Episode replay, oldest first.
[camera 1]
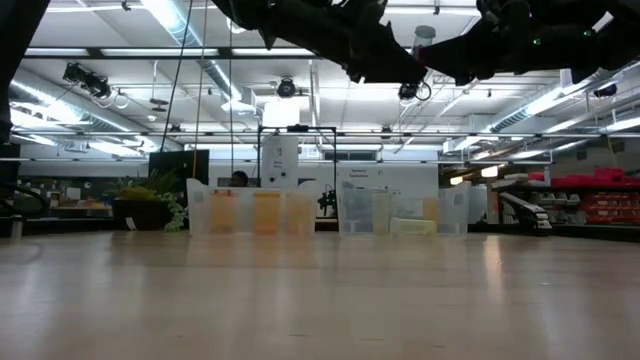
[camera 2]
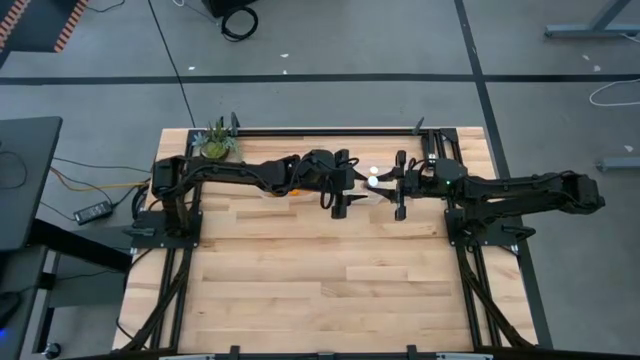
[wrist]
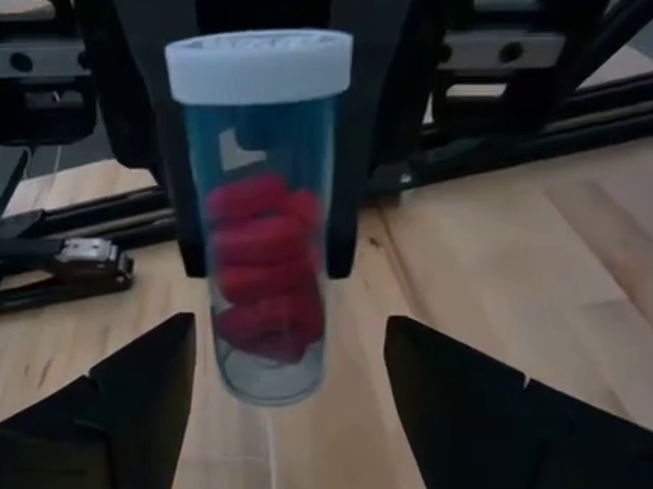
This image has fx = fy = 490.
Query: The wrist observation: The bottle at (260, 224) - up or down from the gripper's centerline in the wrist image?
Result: up
